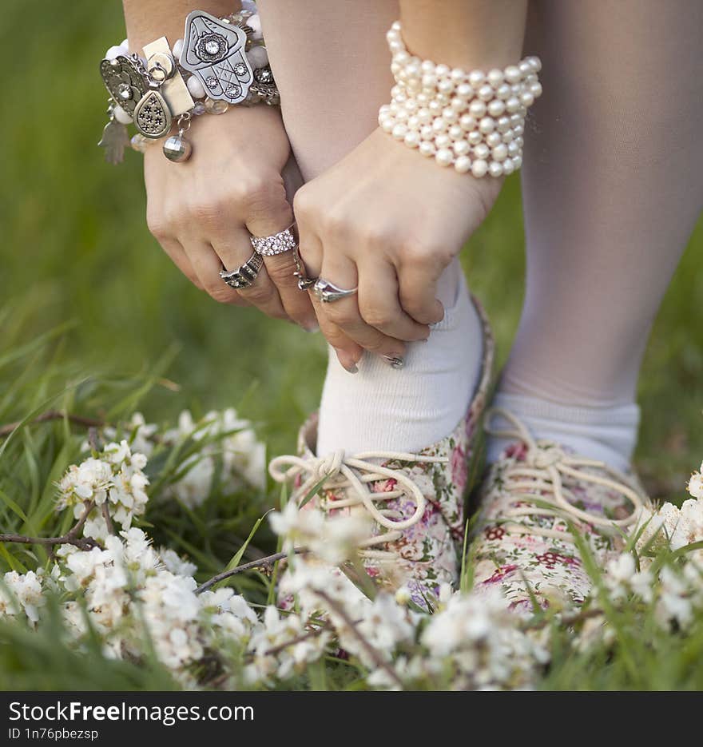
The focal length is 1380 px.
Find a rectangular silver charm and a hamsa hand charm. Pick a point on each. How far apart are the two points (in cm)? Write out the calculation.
Rectangular silver charm: pixel (172, 83), depth ≈ 66.6 cm
Hamsa hand charm: pixel (216, 57), depth ≈ 67.0 cm
Difference across the image ≈ 2.5 cm
Depth difference = 67.0 - 66.6 = 0.4 cm
Total distance = √(difference across the image² + depth difference²) = √(2.5² + 0.4²) = 2.5 cm
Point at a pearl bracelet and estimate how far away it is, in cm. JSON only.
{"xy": [184, 81], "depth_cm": 66.4}
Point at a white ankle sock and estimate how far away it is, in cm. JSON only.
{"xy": [407, 387], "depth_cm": 69.1}
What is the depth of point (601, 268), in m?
0.715
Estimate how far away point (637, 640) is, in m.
0.549
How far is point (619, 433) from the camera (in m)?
0.781
